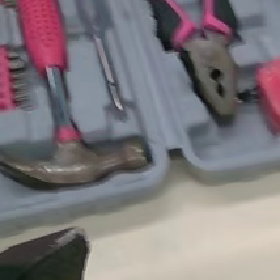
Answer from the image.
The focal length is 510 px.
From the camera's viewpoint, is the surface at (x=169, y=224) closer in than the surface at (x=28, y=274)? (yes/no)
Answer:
no
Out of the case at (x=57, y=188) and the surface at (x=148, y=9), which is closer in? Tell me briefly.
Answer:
The nearer one is the case at (x=57, y=188).
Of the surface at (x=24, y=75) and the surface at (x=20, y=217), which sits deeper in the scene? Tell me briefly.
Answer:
Probably the surface at (x=24, y=75).
